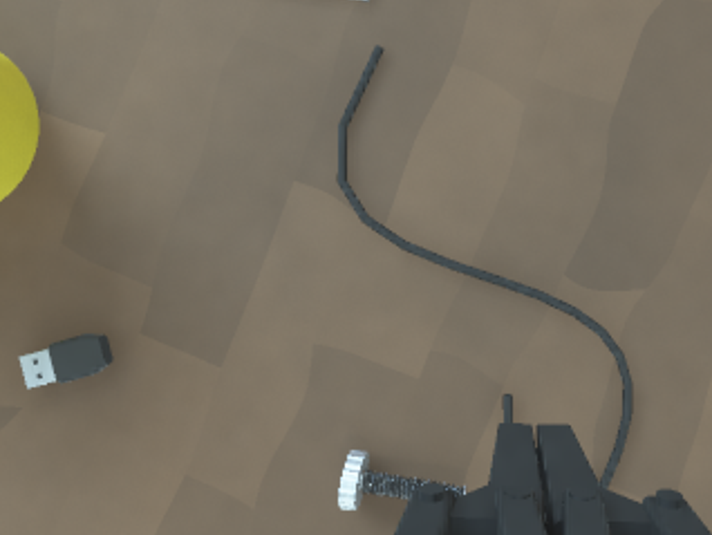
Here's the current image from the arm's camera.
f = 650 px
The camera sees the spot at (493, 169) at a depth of 8.9 inches.
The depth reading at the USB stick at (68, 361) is 10.3 inches.
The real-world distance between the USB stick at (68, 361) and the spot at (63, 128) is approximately 3.4 inches.
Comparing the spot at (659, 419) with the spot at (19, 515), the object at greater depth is the spot at (19, 515).
